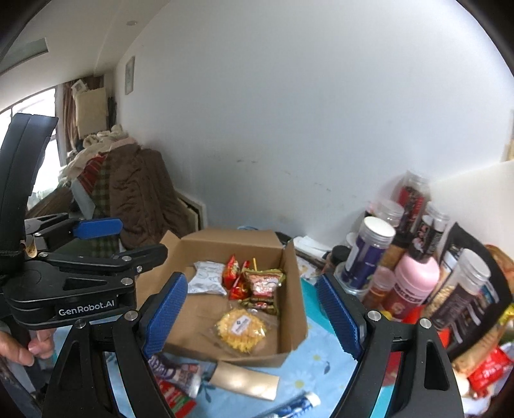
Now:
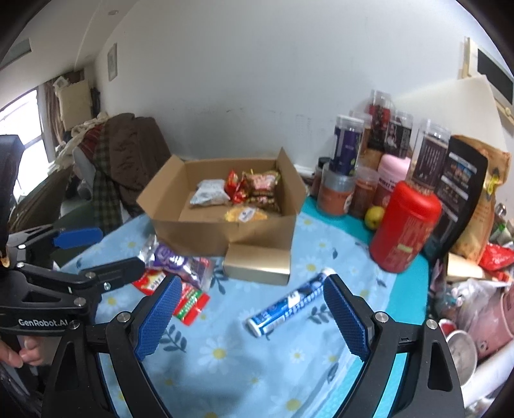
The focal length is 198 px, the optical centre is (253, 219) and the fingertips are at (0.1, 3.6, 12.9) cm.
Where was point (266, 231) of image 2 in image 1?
[257, 360]
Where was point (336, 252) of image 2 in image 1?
[328, 367]
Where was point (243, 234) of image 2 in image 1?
[233, 359]
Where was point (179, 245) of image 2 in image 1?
[169, 353]
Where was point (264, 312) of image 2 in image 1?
out of view
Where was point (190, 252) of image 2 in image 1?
[181, 356]
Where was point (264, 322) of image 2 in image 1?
out of view
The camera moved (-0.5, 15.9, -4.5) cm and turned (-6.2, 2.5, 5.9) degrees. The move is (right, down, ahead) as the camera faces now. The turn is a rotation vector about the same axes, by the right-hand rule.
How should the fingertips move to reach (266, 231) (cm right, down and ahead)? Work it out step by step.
In image 1: (257, 360)
Lens distortion: too large to triangulate
Estimated depth ≈ 30.0 cm
Right of the camera = (x - centre x) · depth / focal length = (266 - 253) · 30.0 / 198 = 2.0 cm
Down from the camera = (y - centre y) · depth / focal length = (231 - 219) · 30.0 / 198 = 1.8 cm
From the fingertips = (right, down, depth) - fingertips = (2.0, 1.8, 30.0) - (0.1, 3.6, 12.9) = (1.9, -1.8, 17.1) cm
Would closing now pinch that exact spot? no
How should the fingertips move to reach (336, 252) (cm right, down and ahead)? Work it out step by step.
In image 1: (328, 367)
Lens distortion: too large to triangulate
Estimated depth ≈ 34.2 cm
Right of the camera ≈ 15.3 cm
Down from the camera ≈ 6.2 cm
From the fingertips = (right, down, depth) - fingertips = (15.3, 6.2, 34.2) - (0.1, 3.6, 12.9) = (15.2, 2.6, 21.3) cm
Would closing now pinch that exact spot? no
